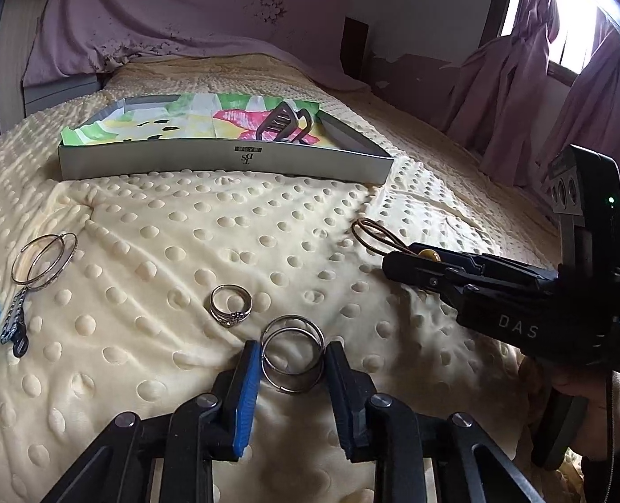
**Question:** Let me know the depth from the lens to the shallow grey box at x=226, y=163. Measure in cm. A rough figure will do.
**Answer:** 23 cm

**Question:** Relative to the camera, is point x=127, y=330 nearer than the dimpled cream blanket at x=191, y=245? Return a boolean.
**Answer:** true

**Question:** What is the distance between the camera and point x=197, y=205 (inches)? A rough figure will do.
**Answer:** 7 in

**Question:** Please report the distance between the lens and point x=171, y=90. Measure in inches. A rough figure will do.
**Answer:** 19 in

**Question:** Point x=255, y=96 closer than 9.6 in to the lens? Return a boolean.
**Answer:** false

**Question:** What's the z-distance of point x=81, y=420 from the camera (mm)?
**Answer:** 61 mm

